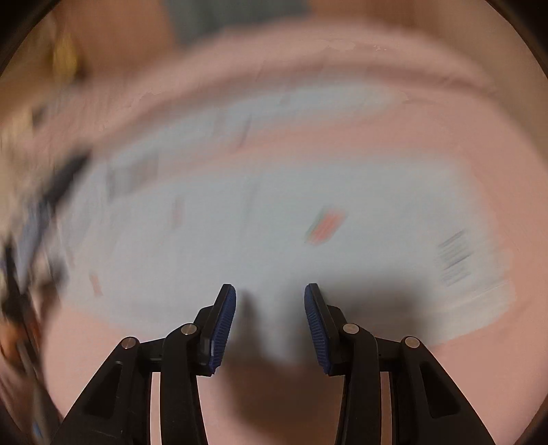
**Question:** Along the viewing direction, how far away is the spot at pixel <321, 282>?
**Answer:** From the viewpoint of this photo, the spot at pixel <321, 282> is 11.2 cm away.

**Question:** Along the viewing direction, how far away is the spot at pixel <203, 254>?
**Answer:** From the viewpoint of this photo, the spot at pixel <203, 254> is 14.1 cm away.

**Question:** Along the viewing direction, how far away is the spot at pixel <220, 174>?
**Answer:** From the viewpoint of this photo, the spot at pixel <220, 174> is 18.3 cm away.

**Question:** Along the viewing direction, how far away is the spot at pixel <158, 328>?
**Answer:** From the viewpoint of this photo, the spot at pixel <158, 328> is 11.9 cm away.

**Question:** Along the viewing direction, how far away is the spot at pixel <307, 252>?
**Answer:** From the viewpoint of this photo, the spot at pixel <307, 252> is 12.4 cm away.

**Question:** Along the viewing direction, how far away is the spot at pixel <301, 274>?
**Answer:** From the viewpoint of this photo, the spot at pixel <301, 274> is 11.7 cm away.

